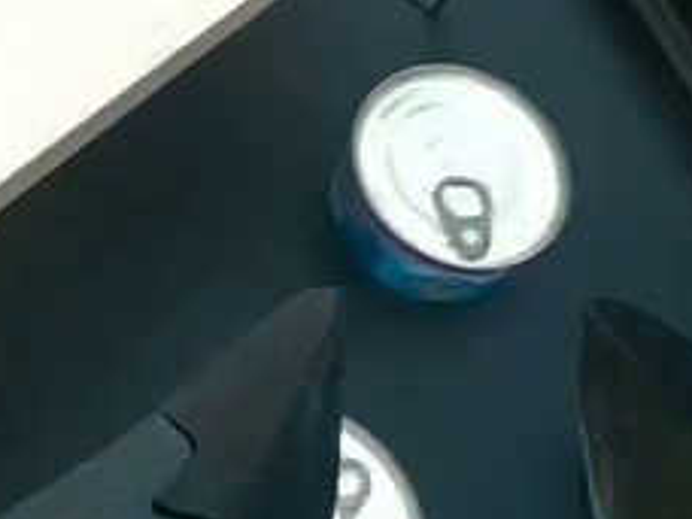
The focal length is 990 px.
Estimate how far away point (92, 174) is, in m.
0.365
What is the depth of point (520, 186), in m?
0.370
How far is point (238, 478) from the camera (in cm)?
6.4
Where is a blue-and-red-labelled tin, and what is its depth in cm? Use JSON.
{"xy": [453, 183], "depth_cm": 36.4}
